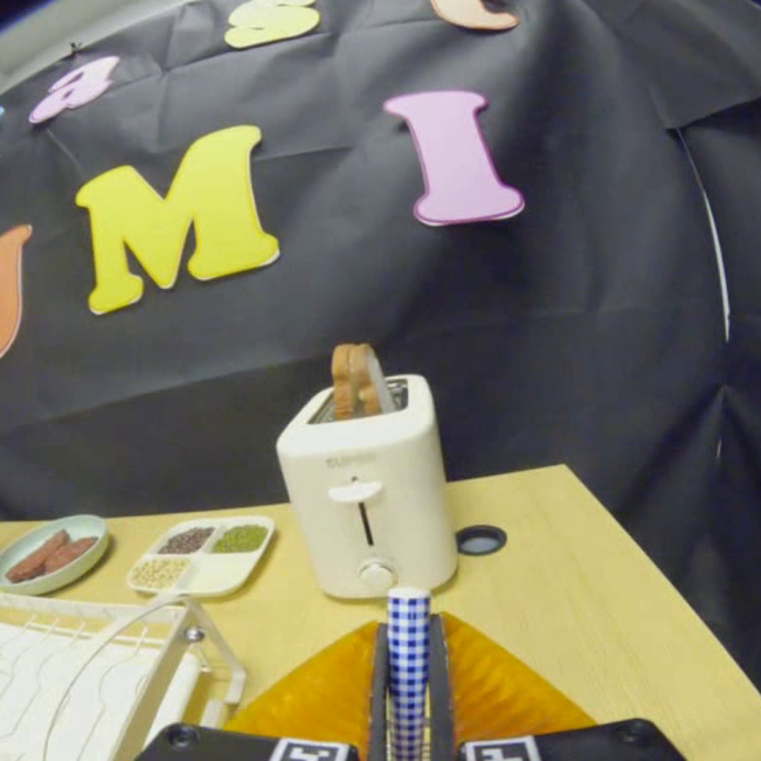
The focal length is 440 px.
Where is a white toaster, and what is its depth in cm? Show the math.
Pixel: (364, 474)
Opposite edges: (291, 506), (443, 476)
Apparent size = sqrt((443 - 291)^2 + (506 - 476)^2) = 155 px
Physical size ≈ 11.8 cm
Distance = focal length * physical size / apparent size = 440 * 11.8 / 155 = 33.5 cm
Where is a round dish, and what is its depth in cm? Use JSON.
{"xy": [85, 526], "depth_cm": 53.2}
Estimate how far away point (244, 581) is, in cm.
39.5
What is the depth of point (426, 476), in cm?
31.4
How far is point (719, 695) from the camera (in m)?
0.178
